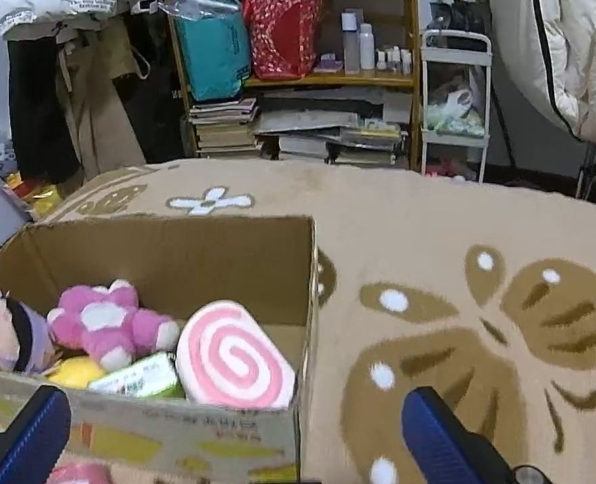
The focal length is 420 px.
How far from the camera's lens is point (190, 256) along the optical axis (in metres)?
0.30

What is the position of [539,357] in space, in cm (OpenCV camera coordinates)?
(20.9, 9.2, 30.1)

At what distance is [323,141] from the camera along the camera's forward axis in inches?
48.41

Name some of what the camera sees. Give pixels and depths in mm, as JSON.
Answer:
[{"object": "white cart", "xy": [454, 102], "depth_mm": 1076}, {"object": "dark-haired doll", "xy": [1, 328], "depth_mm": 218}, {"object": "pink swirl-roll cushion", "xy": [234, 358], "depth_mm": 217}, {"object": "yellow toy", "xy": [75, 370], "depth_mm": 250}, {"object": "cardboard box", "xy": [170, 433], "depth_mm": 191}, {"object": "green-white pack", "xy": [139, 377], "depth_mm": 217}]

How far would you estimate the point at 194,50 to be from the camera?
41.15 inches

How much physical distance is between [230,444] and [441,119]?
108.1cm

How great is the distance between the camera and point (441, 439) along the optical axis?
85 mm

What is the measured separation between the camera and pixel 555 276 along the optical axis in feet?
1.25

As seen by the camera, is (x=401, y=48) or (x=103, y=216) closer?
(x=103, y=216)

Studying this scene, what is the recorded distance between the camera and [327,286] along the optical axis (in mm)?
385

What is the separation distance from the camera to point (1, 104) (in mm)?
1052

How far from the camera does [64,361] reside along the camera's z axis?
10.36 inches

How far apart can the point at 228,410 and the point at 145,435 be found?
68 mm

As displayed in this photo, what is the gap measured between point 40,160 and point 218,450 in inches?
45.04

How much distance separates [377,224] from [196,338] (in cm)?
30.1

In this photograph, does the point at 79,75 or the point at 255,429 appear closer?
the point at 255,429

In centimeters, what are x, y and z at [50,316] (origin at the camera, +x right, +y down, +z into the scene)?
(-18.9, 5.6, 27.6)

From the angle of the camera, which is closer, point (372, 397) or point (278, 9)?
point (372, 397)
